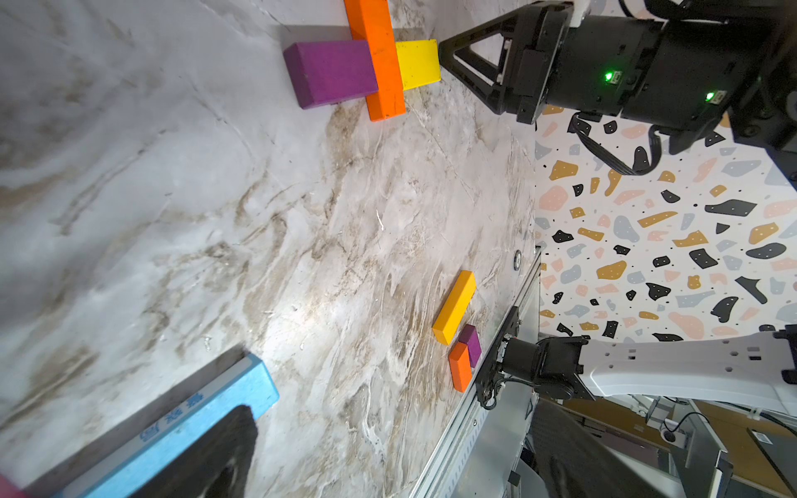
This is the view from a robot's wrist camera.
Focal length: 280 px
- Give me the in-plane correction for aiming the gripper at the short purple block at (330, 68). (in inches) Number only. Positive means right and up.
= (-1.5, +4.2)
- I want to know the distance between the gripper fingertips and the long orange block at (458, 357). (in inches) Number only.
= 11.5
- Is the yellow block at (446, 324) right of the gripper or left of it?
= right
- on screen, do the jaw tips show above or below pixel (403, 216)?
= below
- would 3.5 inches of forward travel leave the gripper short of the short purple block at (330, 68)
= yes
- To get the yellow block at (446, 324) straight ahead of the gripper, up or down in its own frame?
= down
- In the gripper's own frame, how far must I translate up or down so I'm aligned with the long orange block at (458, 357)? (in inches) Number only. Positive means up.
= -7.3
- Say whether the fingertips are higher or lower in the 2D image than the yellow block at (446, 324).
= lower
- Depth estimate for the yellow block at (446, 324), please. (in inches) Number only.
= 12.7
